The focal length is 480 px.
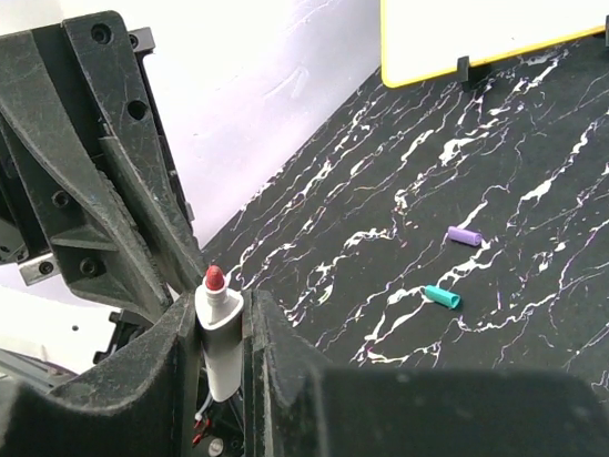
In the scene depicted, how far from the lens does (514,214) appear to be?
469 mm

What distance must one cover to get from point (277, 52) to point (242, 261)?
31.8cm

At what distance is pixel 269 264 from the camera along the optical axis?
63.6cm

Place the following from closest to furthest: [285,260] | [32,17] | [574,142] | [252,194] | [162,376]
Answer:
[162,376] → [32,17] → [574,142] → [285,260] → [252,194]

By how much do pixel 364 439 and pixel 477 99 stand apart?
2.036 feet

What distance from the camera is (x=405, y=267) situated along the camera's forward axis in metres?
0.502

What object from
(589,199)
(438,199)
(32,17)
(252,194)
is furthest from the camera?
(252,194)

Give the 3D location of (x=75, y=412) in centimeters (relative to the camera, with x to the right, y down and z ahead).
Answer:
(-2.0, 1.6, 3.9)

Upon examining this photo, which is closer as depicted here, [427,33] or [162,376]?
[162,376]

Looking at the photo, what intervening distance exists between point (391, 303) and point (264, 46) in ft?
1.437

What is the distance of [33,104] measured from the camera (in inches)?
6.05

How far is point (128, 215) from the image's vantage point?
175 millimetres

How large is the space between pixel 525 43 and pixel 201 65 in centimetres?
41.0

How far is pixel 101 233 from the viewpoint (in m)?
0.172

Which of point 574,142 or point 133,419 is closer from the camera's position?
point 133,419

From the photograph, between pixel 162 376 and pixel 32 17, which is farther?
pixel 32 17

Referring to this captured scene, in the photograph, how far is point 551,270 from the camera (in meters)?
0.414

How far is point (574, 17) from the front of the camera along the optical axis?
1.731 ft

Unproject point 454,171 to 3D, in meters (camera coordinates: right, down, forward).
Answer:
(0.161, -0.062, 0.546)

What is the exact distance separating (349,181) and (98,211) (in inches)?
19.76

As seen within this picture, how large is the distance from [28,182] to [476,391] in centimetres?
16.7

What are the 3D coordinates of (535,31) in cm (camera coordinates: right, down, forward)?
(24.6, -21.1, 55.2)

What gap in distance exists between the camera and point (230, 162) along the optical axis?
0.765m
